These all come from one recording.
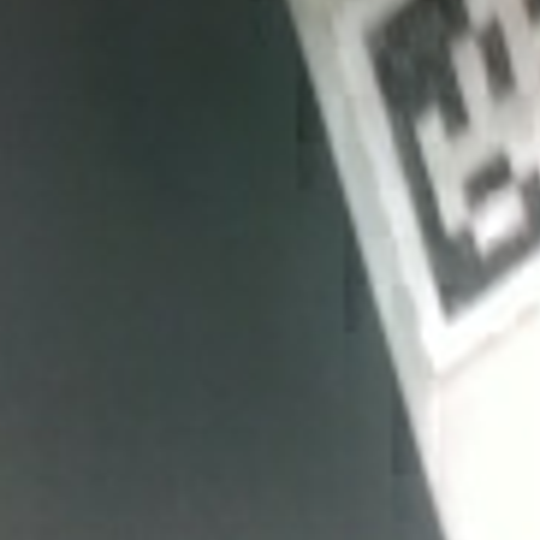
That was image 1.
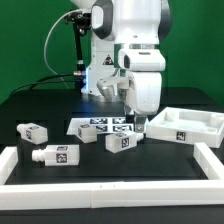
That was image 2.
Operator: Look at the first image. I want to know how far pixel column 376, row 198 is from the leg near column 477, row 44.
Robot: ~1.3 cm.
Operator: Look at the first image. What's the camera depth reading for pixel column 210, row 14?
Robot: ~12.3 cm.
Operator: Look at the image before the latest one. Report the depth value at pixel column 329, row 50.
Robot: ~8.9 cm.
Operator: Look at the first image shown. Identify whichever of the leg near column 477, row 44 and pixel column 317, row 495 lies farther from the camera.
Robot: Pixel column 317, row 495.
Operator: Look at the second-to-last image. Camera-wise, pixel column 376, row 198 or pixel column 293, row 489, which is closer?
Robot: Pixel column 376, row 198.
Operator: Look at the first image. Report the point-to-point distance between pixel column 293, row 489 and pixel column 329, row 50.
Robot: ~5.5 cm.
